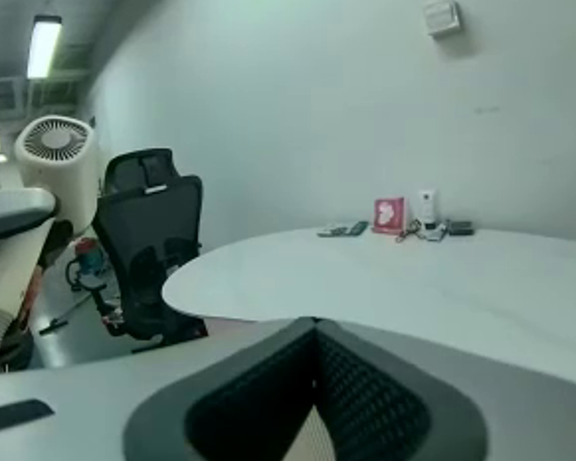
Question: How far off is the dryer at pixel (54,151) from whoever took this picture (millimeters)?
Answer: 217 mm.

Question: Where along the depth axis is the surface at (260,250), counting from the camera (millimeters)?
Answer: 964 mm.

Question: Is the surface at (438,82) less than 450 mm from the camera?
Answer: No.

